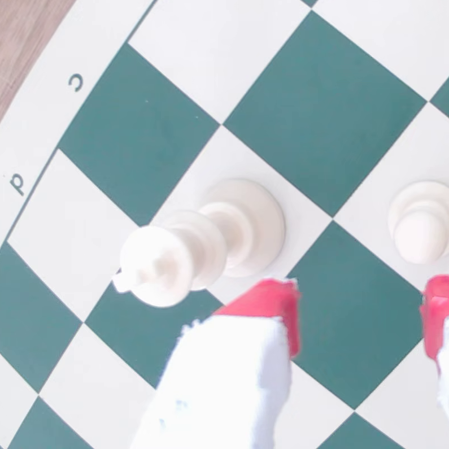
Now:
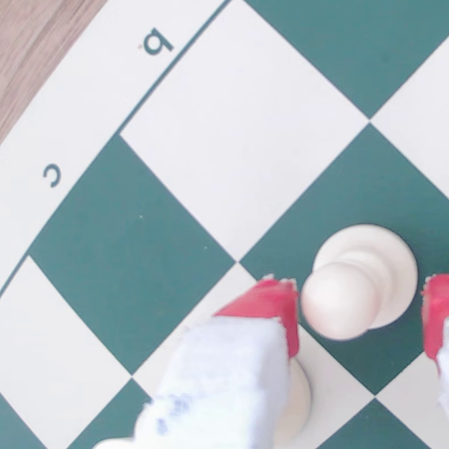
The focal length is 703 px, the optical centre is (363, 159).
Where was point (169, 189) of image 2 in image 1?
[168, 78]
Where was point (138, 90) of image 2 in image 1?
[140, 8]
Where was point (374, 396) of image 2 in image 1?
[332, 219]
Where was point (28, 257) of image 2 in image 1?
[58, 151]
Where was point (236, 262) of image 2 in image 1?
[221, 125]
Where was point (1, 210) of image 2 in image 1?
[35, 118]
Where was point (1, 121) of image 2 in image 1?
[32, 49]
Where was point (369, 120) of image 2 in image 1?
[311, 8]
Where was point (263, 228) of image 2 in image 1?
[240, 96]
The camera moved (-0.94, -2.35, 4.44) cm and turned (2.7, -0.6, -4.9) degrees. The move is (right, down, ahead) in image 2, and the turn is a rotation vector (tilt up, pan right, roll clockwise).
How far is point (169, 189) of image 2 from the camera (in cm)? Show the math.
In image 1: (168, 78)
Lens distortion: too large to triangulate
Depth by eye ≈ 13.6 cm
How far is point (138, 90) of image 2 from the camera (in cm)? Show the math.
In image 1: (140, 8)
Lens distortion: too large to triangulate
Depth by eye ≈ 13.7 cm
